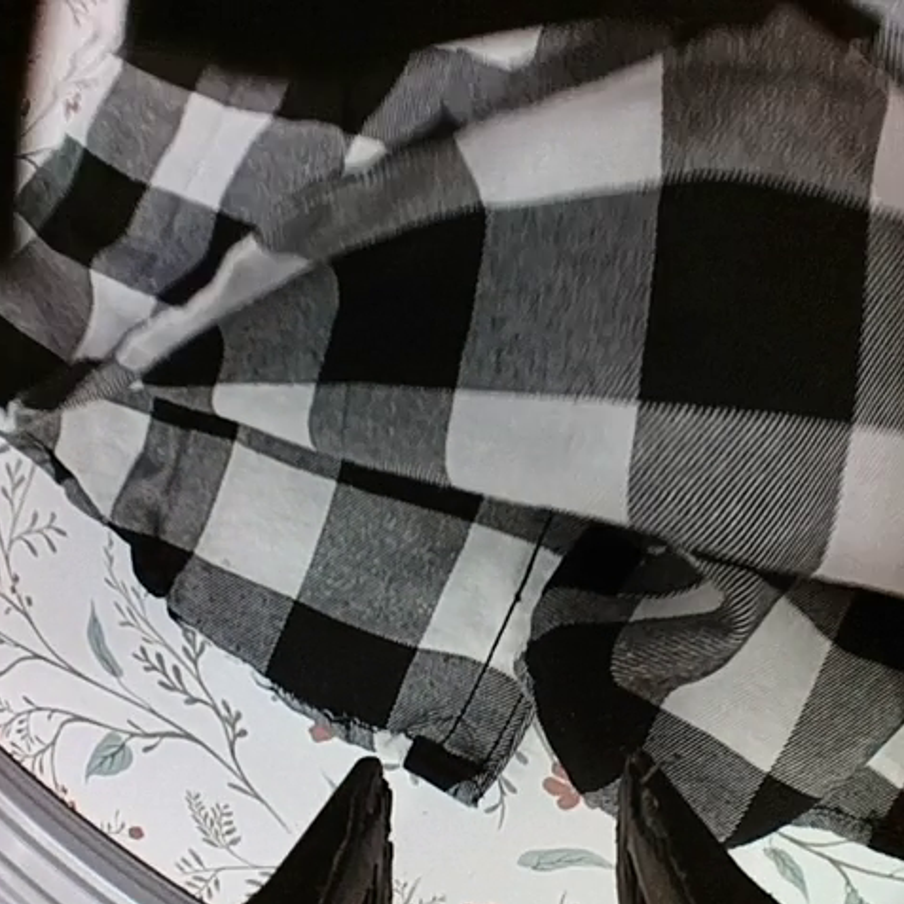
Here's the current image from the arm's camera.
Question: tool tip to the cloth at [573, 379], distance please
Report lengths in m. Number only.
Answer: 0.072

